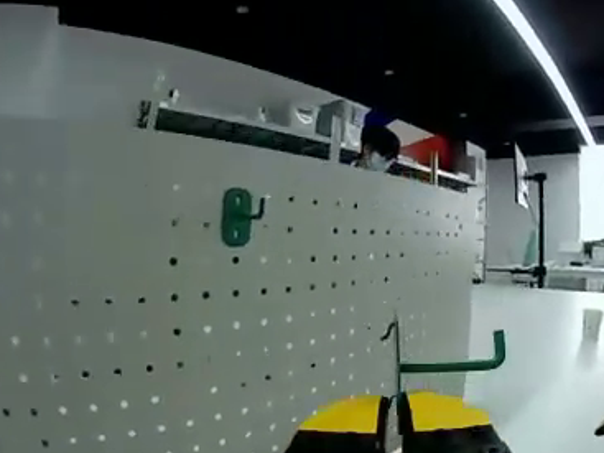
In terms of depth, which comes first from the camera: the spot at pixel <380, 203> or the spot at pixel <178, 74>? the spot at pixel <380, 203>
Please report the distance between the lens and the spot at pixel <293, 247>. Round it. 12 in
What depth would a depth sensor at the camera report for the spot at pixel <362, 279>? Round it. 14 in
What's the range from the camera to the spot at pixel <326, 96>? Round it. 139 in
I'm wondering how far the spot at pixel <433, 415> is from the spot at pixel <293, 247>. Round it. 9 in
